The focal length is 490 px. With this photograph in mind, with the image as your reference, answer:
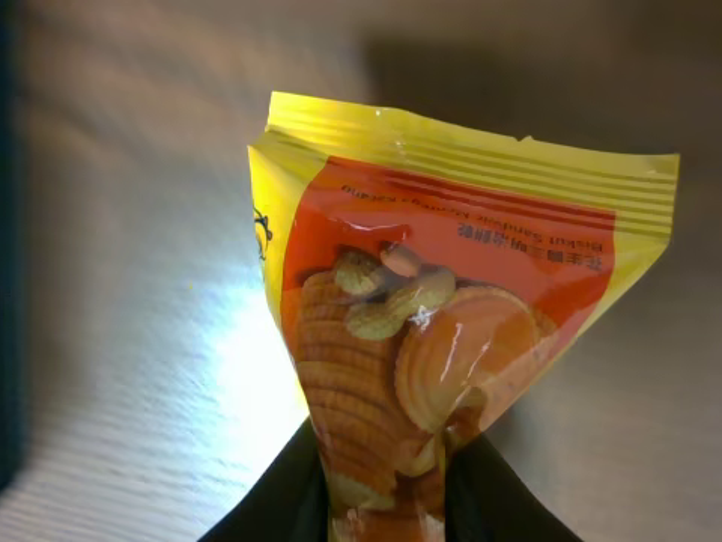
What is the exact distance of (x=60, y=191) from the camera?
0.419ft

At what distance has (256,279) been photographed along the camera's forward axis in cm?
12.6

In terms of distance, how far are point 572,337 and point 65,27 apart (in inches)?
5.13

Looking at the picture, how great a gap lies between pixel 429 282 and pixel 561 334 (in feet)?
0.069

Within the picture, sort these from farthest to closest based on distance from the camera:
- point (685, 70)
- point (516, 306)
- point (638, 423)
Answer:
point (638, 423)
point (685, 70)
point (516, 306)

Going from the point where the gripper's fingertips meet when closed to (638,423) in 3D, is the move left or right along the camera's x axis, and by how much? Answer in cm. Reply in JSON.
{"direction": "right", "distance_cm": 6.8}

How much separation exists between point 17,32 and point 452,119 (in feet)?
0.348

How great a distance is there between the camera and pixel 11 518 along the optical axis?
158mm

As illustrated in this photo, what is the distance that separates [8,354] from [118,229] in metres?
0.051

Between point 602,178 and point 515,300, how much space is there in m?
0.026

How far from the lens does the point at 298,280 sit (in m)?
0.074

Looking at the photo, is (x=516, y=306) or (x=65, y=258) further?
(x=65, y=258)

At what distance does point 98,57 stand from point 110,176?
0.092 feet

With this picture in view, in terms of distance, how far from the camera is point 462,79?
4.24 inches

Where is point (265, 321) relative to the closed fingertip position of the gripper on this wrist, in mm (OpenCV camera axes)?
(-29, -21, 34)

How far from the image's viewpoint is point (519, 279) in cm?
6.9

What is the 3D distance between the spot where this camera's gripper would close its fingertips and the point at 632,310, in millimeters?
70

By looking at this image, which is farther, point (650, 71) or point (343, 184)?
point (650, 71)

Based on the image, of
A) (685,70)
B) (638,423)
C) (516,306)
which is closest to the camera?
(516,306)

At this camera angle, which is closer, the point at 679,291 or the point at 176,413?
the point at 679,291

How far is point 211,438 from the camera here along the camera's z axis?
0.140 meters

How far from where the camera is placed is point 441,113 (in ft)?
0.361

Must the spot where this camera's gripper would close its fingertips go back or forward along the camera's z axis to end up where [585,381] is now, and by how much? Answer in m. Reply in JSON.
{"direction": "forward", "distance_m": 0.026}

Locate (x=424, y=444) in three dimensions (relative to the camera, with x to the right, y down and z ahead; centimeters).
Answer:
(0.9, 2.5, 6.9)

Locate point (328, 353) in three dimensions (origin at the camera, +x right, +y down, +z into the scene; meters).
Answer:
(-0.005, 0.012, 0.071)

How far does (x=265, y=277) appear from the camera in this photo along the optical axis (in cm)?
7.9

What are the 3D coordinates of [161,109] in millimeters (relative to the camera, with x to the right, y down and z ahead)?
(-48, -39, 119)
